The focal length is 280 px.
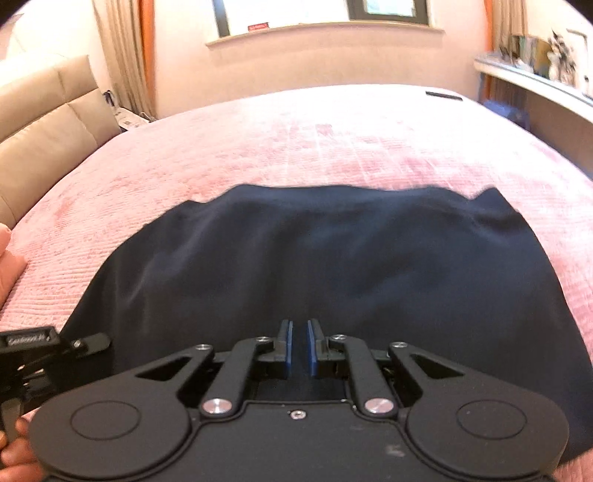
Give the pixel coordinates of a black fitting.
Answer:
(37, 352)

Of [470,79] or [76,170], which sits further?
[470,79]

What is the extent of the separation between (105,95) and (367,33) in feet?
5.958

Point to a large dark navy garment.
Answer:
(315, 260)

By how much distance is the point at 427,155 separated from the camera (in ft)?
1.392

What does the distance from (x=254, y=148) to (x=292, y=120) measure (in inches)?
7.75

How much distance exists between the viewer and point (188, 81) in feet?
4.983

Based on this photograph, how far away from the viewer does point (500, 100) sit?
1392 mm

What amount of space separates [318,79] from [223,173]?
1510mm

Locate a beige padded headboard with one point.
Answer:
[45,122]

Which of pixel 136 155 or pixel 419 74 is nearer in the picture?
pixel 136 155

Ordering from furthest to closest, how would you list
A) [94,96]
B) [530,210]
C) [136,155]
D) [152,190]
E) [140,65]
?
[140,65] → [94,96] → [136,155] → [152,190] → [530,210]

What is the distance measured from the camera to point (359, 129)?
21.44 inches

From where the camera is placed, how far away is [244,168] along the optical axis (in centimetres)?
45.2

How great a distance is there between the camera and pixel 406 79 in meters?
1.480

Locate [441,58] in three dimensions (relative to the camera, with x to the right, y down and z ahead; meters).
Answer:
(0.956, -1.381, 1.345)

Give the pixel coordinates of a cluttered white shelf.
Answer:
(537, 82)

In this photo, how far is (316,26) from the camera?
130.4 centimetres

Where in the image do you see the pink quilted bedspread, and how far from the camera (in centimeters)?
(297, 141), 52.0 centimeters

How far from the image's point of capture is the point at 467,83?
1.420 metres

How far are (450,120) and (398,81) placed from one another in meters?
1.254

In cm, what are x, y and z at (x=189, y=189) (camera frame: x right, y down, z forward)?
(-19.1, -11.8, 42.9)
